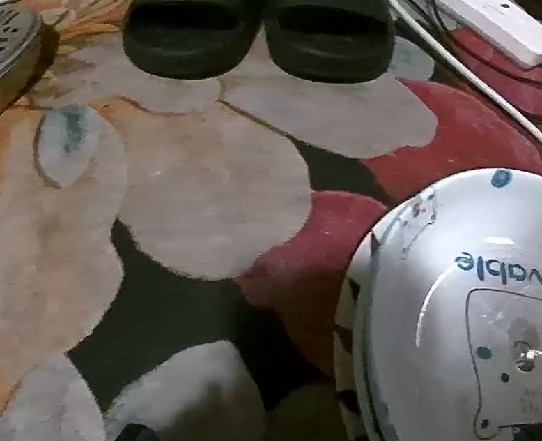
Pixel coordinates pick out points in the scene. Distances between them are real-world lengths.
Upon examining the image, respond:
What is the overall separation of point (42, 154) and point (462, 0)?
38.4 cm

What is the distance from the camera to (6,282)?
0.651ft

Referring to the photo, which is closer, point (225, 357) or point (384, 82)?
point (225, 357)

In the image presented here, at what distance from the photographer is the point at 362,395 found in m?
0.137

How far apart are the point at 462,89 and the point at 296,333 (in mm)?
243

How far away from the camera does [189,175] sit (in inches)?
9.45

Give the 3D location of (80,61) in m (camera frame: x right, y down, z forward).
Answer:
(-0.147, -0.127, 0.292)

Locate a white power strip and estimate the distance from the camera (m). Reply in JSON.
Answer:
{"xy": [487, 10], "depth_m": 0.354}

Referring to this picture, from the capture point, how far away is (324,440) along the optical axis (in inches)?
6.68

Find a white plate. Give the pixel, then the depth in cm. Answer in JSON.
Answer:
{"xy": [516, 290], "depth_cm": 18.3}

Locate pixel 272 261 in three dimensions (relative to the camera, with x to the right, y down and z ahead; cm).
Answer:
(0.1, 2.0, 21.5)

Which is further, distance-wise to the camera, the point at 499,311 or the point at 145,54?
the point at 145,54

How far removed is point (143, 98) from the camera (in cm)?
27.1

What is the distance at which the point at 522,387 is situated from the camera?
0.515ft

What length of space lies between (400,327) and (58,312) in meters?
0.161

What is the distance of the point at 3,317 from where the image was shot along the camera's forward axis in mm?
188

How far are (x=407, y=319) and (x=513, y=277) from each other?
0.228ft

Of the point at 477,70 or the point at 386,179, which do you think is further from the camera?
the point at 477,70

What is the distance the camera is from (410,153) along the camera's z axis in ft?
0.868
